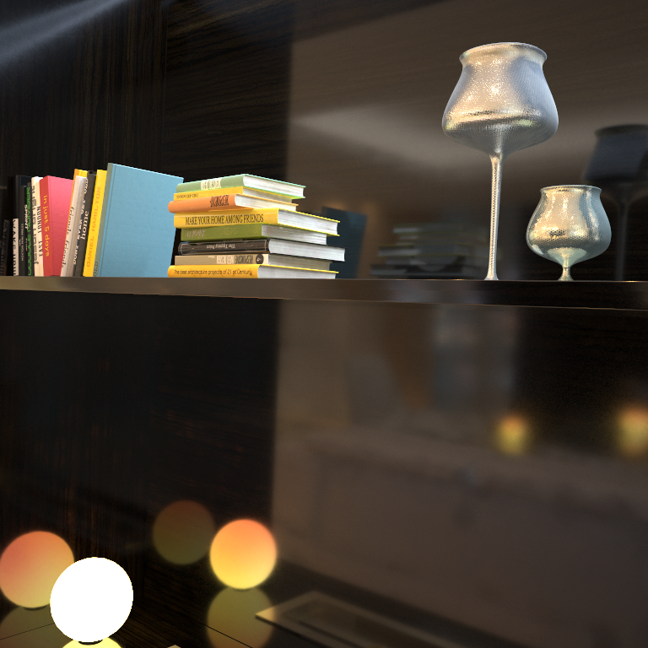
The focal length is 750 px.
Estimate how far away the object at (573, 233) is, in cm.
113.3
